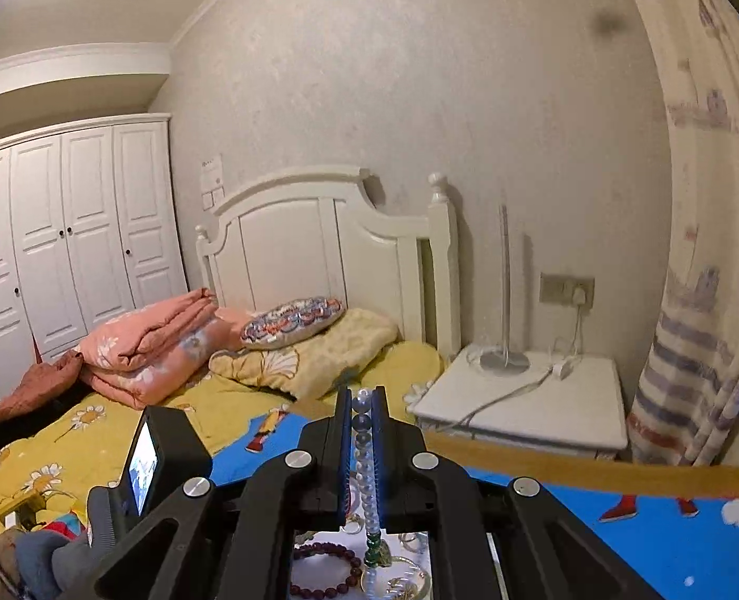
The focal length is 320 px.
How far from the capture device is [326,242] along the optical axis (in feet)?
4.081

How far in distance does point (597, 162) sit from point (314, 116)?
3.403 ft

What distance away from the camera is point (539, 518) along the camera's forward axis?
0.165 feet

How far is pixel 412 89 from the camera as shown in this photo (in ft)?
3.008

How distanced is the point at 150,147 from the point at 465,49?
6.982 ft

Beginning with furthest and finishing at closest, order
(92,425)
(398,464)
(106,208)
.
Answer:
(106,208) → (92,425) → (398,464)

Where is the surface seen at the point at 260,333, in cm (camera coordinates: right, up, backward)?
(-35.5, -10.7, -101.4)

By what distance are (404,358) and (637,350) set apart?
2.508ft

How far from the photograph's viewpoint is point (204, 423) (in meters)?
0.785

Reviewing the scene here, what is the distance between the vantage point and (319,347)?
0.970 metres

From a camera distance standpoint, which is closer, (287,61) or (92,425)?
(92,425)

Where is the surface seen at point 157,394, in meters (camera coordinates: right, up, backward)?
(-0.707, -0.308, -0.881)

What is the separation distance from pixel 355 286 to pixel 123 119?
2.105 meters

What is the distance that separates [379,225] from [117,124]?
2079 millimetres

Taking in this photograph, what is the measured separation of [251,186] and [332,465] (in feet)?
4.954

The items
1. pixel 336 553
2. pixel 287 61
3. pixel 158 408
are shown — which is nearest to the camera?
pixel 158 408

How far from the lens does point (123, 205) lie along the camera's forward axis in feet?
5.435

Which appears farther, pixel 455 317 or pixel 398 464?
pixel 455 317

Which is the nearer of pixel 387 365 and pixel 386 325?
pixel 387 365

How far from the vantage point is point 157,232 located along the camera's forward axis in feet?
6.235

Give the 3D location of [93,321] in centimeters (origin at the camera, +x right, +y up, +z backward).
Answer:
(-178.2, -10.8, -153.1)

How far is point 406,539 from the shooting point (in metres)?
0.267

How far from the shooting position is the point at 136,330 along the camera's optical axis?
36.99 inches
